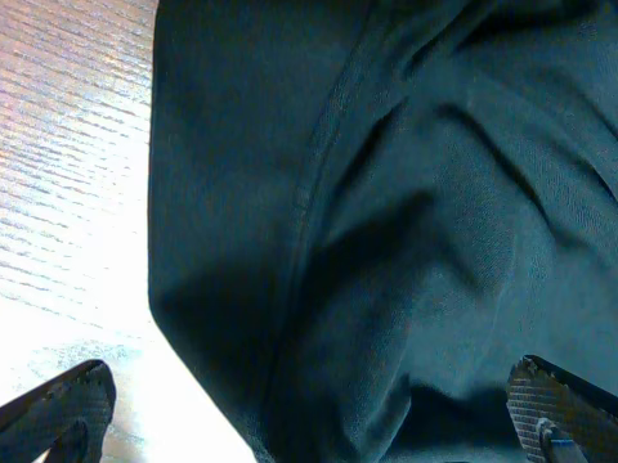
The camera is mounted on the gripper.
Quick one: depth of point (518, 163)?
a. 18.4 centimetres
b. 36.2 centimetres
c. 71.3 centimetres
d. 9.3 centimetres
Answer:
a
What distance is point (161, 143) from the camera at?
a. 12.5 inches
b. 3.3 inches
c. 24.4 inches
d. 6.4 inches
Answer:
d
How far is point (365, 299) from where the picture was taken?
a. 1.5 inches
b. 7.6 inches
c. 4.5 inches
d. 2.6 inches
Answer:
b
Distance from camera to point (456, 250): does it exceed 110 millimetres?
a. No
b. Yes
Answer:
b
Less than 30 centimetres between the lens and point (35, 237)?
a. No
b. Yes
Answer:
b
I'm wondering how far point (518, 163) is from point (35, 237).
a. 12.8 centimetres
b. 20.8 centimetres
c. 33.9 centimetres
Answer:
b
